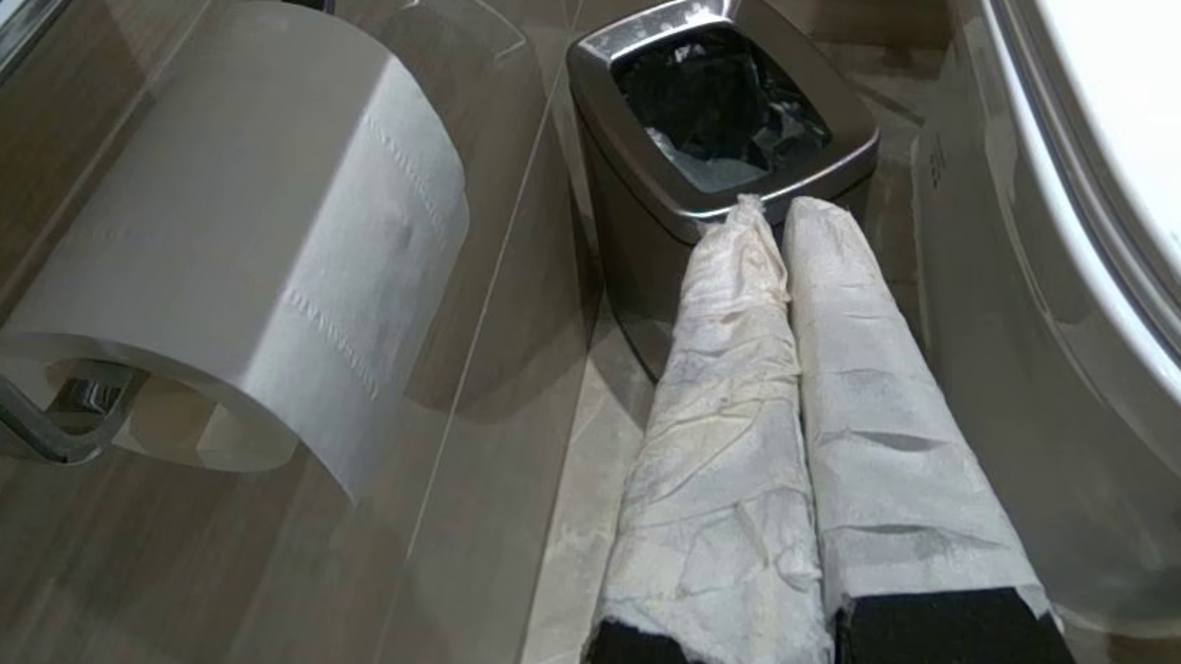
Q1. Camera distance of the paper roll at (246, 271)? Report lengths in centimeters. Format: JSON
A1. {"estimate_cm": 19}

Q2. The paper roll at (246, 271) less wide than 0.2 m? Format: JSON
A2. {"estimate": true}

